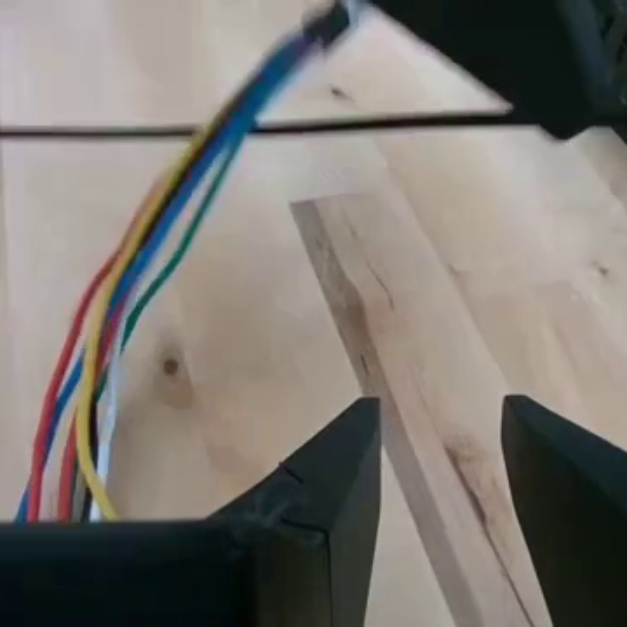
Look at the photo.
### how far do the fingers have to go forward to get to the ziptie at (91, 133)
4.8 inches

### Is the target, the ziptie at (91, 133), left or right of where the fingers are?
left

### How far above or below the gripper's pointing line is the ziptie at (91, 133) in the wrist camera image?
1.8 inches up

